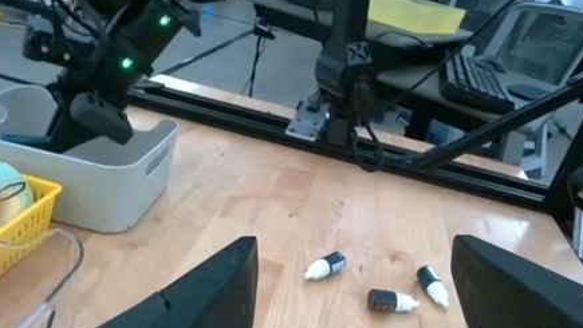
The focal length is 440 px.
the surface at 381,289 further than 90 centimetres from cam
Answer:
No.
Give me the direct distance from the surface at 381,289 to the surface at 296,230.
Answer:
12.7 centimetres.
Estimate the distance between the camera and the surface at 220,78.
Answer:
352.9 centimetres.
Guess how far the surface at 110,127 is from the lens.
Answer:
42.1 centimetres.
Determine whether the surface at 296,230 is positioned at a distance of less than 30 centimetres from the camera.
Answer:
No.
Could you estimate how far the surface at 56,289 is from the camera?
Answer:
35.8 centimetres.
